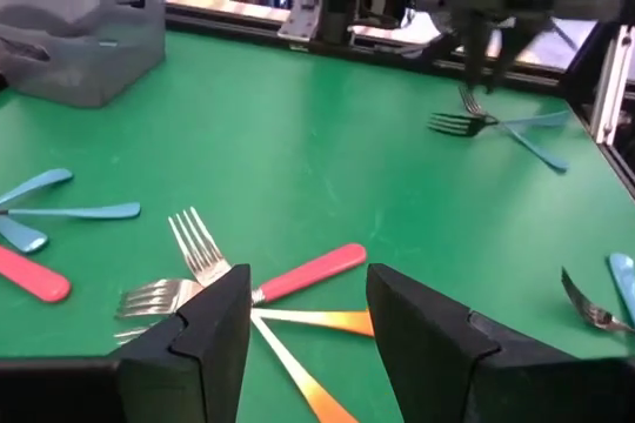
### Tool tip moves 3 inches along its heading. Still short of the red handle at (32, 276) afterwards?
Yes.

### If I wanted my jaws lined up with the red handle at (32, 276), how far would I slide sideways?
Left by 7.1 inches.

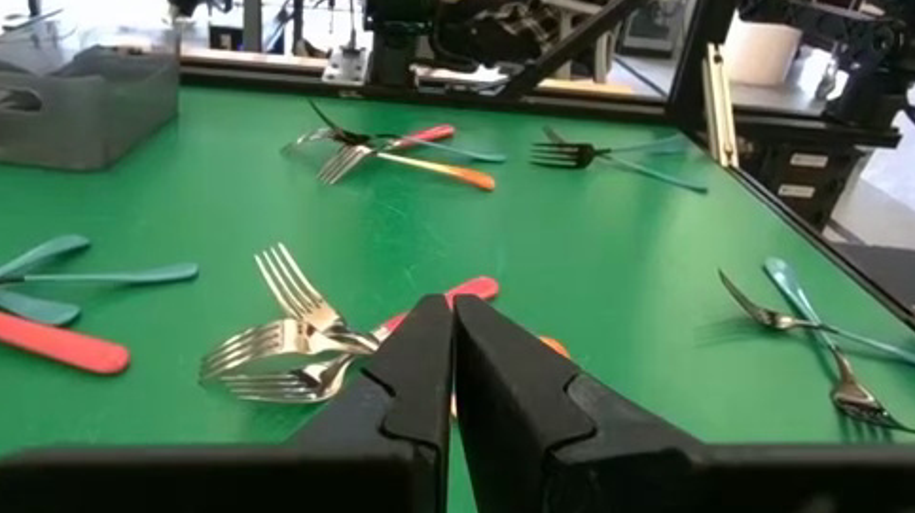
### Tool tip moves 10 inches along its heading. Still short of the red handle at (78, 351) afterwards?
No.

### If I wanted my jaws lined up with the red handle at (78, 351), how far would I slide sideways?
Left by 6.7 inches.

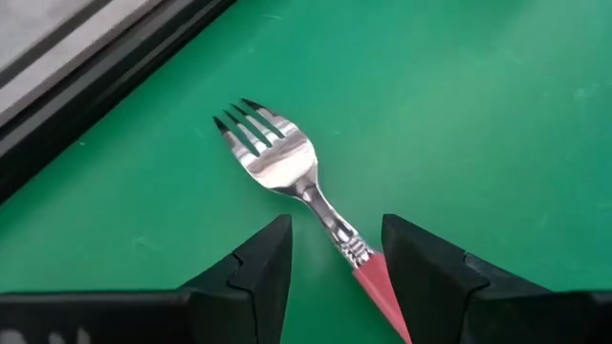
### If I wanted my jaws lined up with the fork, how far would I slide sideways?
Left by 0.9 inches.

